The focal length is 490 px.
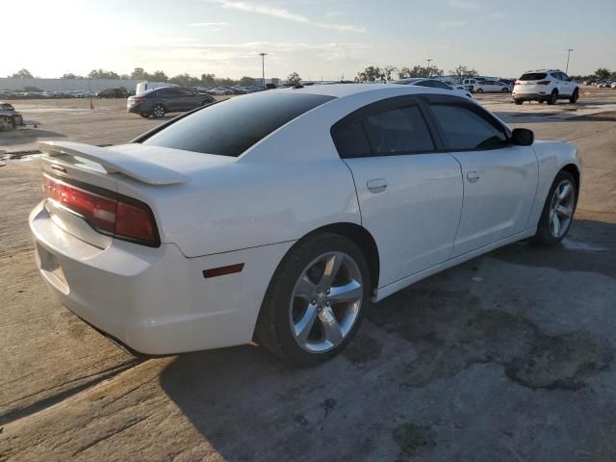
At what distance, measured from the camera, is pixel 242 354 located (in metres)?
2.99

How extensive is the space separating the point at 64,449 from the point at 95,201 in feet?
3.72

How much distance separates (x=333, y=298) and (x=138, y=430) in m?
1.21

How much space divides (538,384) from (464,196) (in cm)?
137

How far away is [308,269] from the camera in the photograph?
8.93 feet

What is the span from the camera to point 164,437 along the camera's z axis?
2.28 meters

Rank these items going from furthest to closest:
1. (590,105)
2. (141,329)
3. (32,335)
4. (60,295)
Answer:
(590,105) > (32,335) > (60,295) > (141,329)

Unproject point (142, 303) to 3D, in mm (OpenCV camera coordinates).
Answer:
(-727, 320, 2174)

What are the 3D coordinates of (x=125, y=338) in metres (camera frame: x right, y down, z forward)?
(-0.84, 0.49, 2.27)

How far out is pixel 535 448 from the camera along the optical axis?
7.21ft

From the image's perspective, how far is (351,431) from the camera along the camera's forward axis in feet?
7.59

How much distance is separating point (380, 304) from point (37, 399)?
2250mm

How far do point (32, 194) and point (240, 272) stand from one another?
6017 millimetres

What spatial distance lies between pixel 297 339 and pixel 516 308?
174 centimetres

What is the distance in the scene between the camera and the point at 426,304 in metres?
3.60

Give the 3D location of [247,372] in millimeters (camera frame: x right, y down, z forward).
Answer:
(-342, 801, 2805)

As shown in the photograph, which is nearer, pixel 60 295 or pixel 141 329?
pixel 141 329

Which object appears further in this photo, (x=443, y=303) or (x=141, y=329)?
(x=443, y=303)

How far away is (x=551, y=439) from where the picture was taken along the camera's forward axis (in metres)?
2.24

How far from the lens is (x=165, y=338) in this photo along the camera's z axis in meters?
2.26

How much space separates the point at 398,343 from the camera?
308 centimetres

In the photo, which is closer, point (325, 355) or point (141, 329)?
point (141, 329)

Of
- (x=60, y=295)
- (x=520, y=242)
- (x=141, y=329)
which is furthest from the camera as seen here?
(x=520, y=242)
